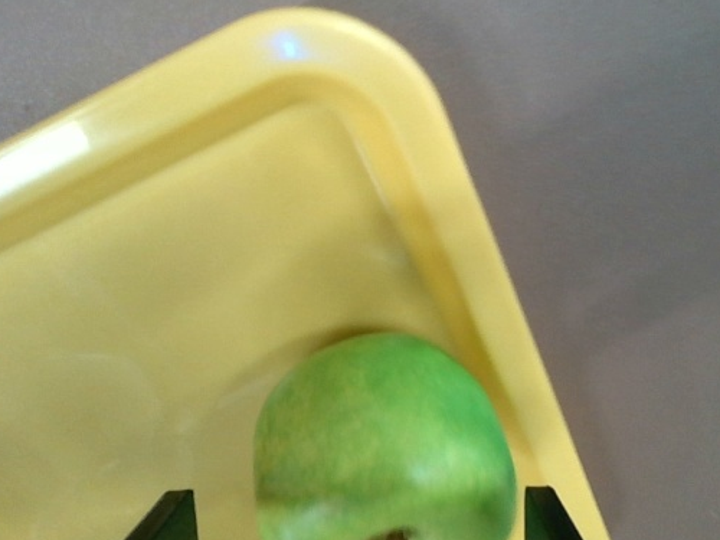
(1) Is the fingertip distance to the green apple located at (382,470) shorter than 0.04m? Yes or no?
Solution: Yes
